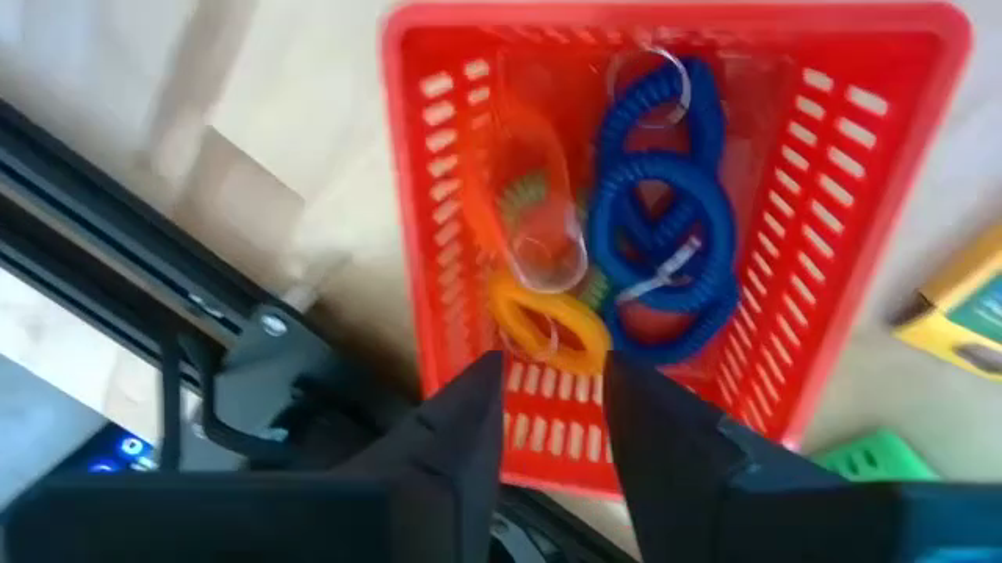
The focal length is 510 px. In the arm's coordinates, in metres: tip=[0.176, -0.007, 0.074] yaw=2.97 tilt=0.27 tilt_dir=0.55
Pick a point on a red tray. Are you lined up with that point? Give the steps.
Red tray: pixel (780, 274)
Spot straight below the gripper: (579, 242)
Error right in the picture ≈ 0.060 m
Error up in the picture ≈ 0.000 m
Picture right, in the arm's axes = (cos(yaw), sin(yaw)) = (cos(2.97), sin(2.97)) = (-0.985, 0.171)
Picture up, in the arm's axes = (-sin(yaw), cos(yaw)) = (-0.171, -0.985)
Move = error right × picture right + error up × picture up = 0.060 × (-0.985, 0.171) + 0.000 × (-0.171, -0.985) = (-0.059, 0.010) m
Target = tip + move = (0.176, -0.007) + (-0.059, 0.010) = (0.117, 0.003) m
Distance to move = √((-0.059)² + 0.010²) = 0.060 m
Lined up (within 0.02 m)? 0.060 ≥ 0.02, so no
